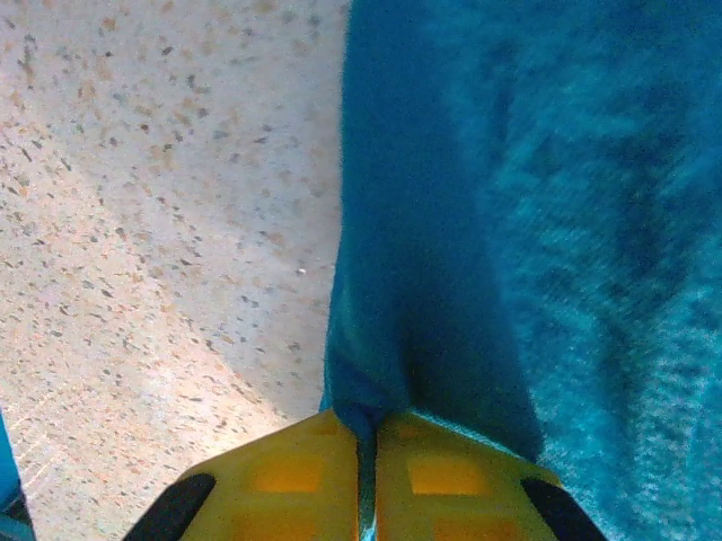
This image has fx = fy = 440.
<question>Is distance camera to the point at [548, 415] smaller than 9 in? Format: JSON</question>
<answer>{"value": true}</answer>
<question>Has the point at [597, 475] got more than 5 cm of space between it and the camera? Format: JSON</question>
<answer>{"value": true}</answer>
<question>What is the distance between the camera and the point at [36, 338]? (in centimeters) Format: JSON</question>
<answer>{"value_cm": 15.4}</answer>
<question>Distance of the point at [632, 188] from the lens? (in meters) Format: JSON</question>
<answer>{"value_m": 0.082}</answer>
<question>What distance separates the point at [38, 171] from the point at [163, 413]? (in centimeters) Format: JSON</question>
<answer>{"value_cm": 8.9}</answer>
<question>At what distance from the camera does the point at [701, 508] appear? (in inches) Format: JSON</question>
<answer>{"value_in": 4.2}</answer>
